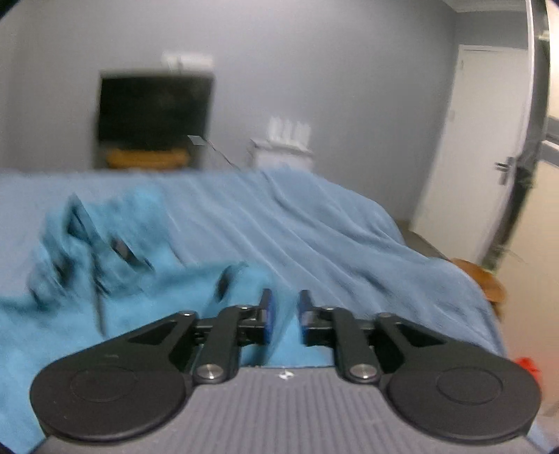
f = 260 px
Q: What distance separates the spot at pixel 250,154 from the camera, in m? A rough figure will do.
A: 1.8
Q: Please identify which of the rumpled jacket at 115,265 and the white shelf at 280,154 is nearest the camera.
A: rumpled jacket
Q: Which of the blue bed cover at 314,224 and the dark screen at 154,108 is at the front, depth-wise?
A: blue bed cover
Q: Judging by depth only, is the white door at 482,140 nearer to the viewer than the spot at pixel 153,54? True or false?
A: False
